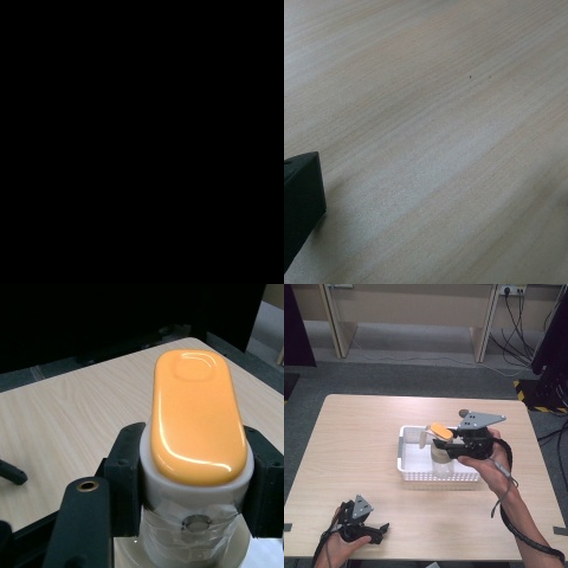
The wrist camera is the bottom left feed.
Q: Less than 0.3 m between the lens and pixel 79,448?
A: no
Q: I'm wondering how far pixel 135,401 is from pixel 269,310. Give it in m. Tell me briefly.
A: Around 2.343 m.
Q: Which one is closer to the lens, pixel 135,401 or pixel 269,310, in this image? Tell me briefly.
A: Pixel 135,401, I think.
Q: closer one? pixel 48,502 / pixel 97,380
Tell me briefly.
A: Pixel 48,502 is the nearer one.
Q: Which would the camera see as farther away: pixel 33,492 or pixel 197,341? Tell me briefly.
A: Pixel 197,341 lies farther out.
